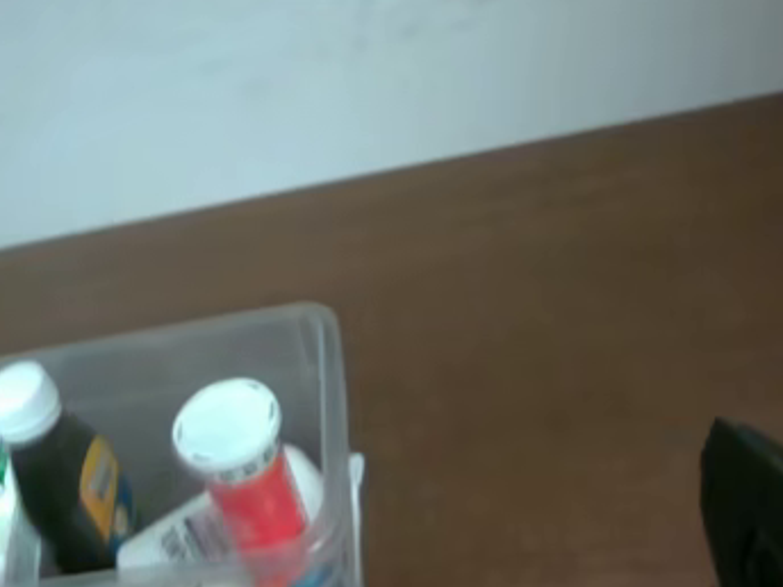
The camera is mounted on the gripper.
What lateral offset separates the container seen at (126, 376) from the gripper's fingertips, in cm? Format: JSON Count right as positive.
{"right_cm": -8}
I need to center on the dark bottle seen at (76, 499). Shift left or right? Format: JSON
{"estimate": "left"}
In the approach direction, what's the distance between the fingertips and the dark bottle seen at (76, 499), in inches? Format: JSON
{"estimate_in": 7}
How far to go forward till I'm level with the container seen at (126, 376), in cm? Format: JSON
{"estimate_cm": 22}
